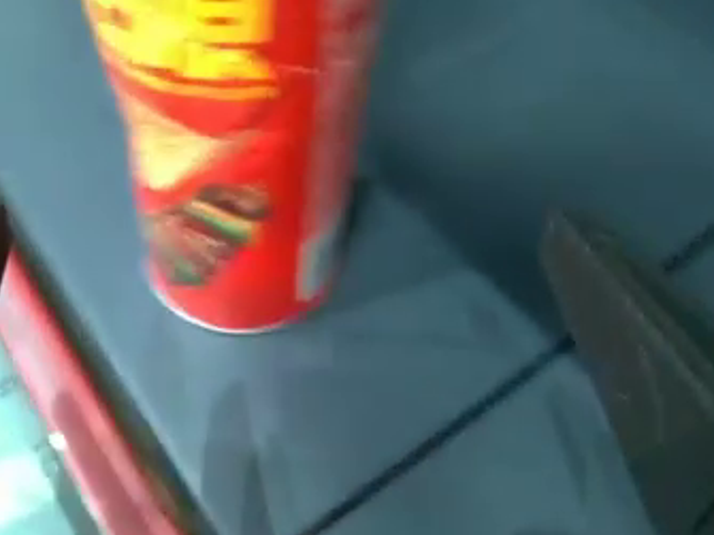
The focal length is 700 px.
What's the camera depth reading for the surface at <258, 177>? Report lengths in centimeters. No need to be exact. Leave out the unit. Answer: 17
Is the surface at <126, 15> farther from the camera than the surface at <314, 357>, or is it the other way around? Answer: surface at <314, 357>
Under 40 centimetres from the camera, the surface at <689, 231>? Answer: Yes
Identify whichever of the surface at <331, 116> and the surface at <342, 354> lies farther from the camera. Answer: surface at <342, 354>
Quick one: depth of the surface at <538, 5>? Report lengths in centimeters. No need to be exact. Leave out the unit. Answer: 35
